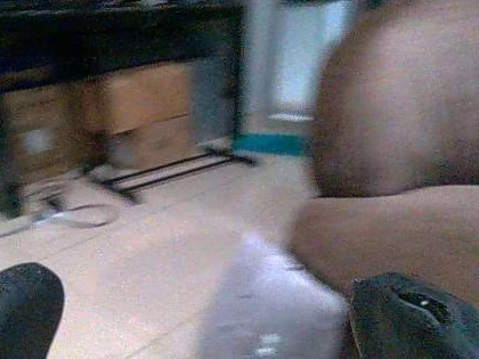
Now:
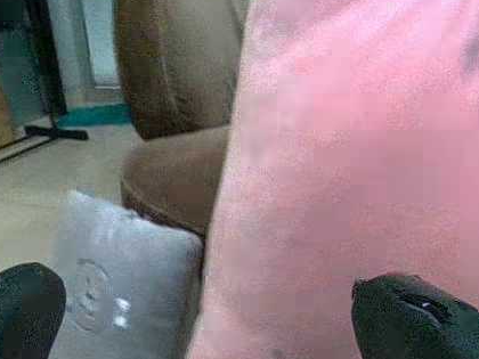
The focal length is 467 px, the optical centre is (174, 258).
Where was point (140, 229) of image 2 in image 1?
[300, 282]
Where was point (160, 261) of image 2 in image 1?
[311, 313]
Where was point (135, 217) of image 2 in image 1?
[297, 269]
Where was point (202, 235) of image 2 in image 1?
[351, 297]
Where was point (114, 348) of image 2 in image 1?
out of view
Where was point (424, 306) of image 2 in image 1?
on the gripper
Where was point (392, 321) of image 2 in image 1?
on the gripper
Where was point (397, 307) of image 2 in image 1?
on the gripper
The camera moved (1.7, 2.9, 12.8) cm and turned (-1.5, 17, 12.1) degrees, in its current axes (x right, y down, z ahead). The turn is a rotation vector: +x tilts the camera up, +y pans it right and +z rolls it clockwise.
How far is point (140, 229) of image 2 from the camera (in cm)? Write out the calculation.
In image 1: (300, 282)
Lens distortion: small
Corrected for the turn = (300, 282) rotated by (1.5, -17, -12.1) degrees = (160, 257)
Parallax in y = 257 - 229 = 28 px
Pixels from centre = 257 - 258 = -1 px
Depth = (focal length · move down - pixels from centre · move ahead) / parallax = (467 · 2.9 - (-1) · 12.8) / 28 = (1354.3 - (-12.8)) / 28 = 1367.1 / 28 = 48.8 cm
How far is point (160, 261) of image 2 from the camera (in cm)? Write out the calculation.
In image 1: (311, 313)
Lens distortion: small
Corrected for the turn = (311, 313) rotated by (1.5, -17, -12.1) degrees = (176, 284)
Parallax in y = 284 - 261 = 23 px
Pixels from centre = 284 - 258 = 26 px
Depth = (focal length · move down - pixels from centre · move ahead) / parallax = (467 · 2.9 - 26 · 12.8) / 23 = (1354.3 - 332.8) / 23 = 1021.5 / 23 = 44.4 cm
